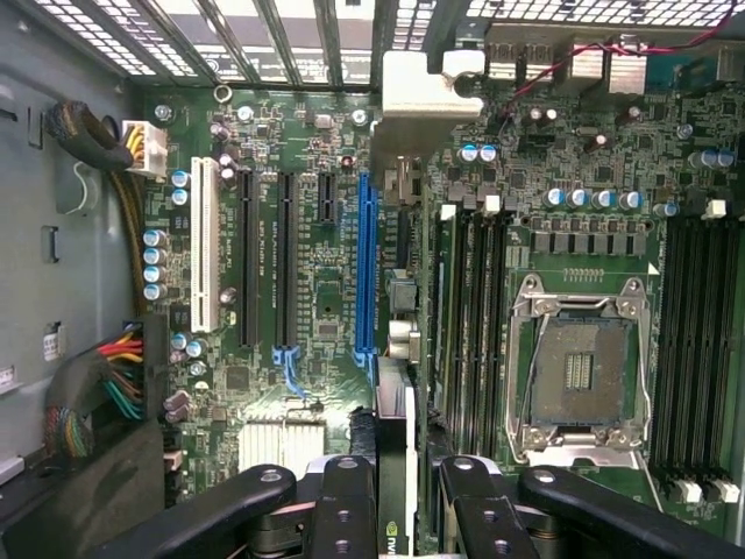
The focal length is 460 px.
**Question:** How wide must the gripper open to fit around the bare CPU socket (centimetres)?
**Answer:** 4.9 cm.

